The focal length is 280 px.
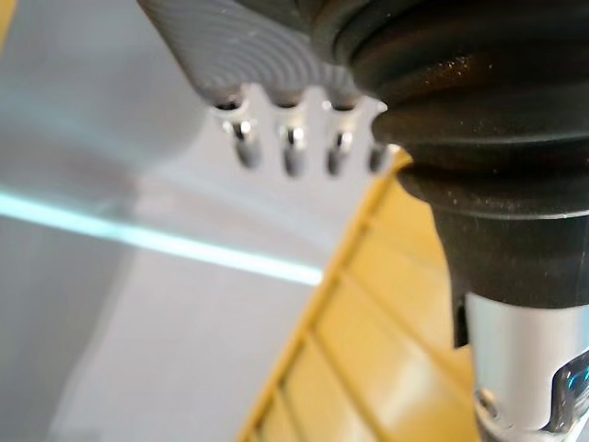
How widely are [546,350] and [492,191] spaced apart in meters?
0.063

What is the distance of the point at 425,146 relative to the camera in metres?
0.067

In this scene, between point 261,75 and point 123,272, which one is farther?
point 123,272

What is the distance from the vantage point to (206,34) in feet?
0.231

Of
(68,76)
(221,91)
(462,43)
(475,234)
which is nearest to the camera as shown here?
(462,43)

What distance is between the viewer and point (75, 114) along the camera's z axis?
0.609 metres

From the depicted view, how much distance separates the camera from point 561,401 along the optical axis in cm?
8.4

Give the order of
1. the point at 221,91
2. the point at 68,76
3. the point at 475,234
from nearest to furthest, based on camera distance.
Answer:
the point at 475,234, the point at 221,91, the point at 68,76

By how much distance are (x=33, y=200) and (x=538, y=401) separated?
0.881m

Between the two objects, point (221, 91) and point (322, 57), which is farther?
point (221, 91)

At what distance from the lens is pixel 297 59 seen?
0.248ft

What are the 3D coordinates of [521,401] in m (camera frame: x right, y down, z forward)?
(0.069, 0.055, 0.089)

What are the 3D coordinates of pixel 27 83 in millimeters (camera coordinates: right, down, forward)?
(-558, -294, 555)

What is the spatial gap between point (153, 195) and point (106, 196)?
10.2cm

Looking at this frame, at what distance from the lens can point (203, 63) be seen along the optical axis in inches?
3.28

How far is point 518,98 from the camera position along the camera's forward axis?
4.6 cm

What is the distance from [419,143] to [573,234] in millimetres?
40

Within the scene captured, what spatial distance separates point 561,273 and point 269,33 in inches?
3.63

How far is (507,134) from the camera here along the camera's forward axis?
50 millimetres

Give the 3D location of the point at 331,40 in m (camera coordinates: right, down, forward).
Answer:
(0.006, -0.038, 0.057)

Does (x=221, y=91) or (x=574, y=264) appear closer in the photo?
(x=574, y=264)

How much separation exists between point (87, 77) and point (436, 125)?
0.789m

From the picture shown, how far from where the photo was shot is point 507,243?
7.2 centimetres
